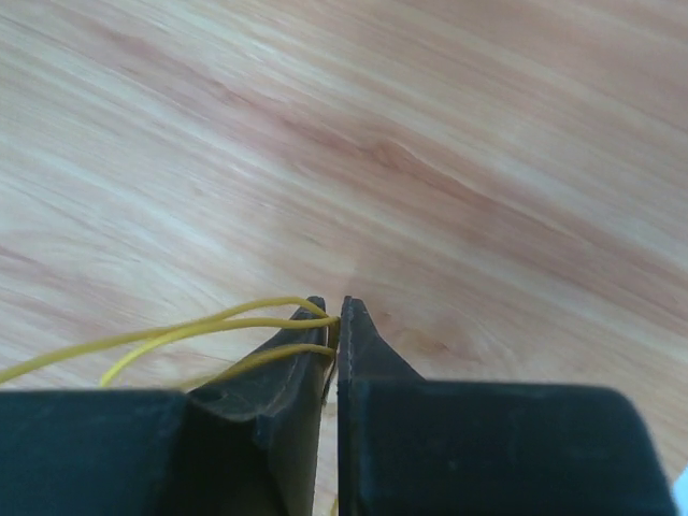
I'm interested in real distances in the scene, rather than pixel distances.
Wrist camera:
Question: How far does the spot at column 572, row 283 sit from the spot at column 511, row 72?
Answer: roughly 7.2 cm

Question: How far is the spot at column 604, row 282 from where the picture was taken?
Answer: roughly 15.3 cm

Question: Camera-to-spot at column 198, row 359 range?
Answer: roughly 18.1 cm

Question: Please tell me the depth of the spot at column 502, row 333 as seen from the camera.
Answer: roughly 16.2 cm

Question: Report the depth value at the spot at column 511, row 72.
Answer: roughly 14.0 cm

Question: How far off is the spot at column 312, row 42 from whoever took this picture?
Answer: roughly 14.5 cm

